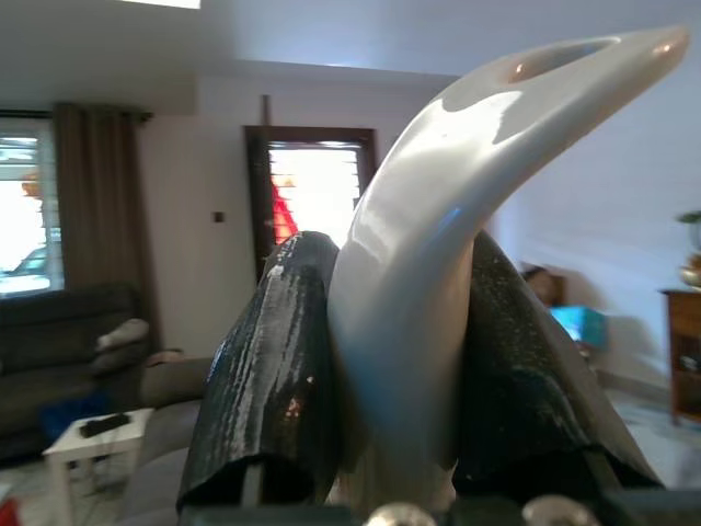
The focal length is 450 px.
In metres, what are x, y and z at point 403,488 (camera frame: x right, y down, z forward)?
(0.008, 0.036, 0.069)

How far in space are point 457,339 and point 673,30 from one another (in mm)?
72

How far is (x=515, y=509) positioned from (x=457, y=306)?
0.144 feet

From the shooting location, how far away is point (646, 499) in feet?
0.258

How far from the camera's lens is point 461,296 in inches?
2.42

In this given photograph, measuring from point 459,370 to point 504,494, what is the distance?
0.031 meters

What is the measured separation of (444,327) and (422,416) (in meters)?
0.014

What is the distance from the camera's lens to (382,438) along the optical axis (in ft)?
0.217

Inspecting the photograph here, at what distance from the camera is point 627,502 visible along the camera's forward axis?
78 millimetres

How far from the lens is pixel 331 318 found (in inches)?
2.66

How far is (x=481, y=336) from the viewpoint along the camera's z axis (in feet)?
0.210

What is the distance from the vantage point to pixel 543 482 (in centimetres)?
8.2

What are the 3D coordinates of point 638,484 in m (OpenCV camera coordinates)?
(0.058, 0.046, 0.089)

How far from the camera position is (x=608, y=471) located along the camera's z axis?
3.29 inches

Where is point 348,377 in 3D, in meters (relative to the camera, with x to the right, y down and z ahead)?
(0.000, 0.018, 0.065)

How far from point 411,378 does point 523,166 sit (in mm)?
43

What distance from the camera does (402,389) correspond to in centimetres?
6.3
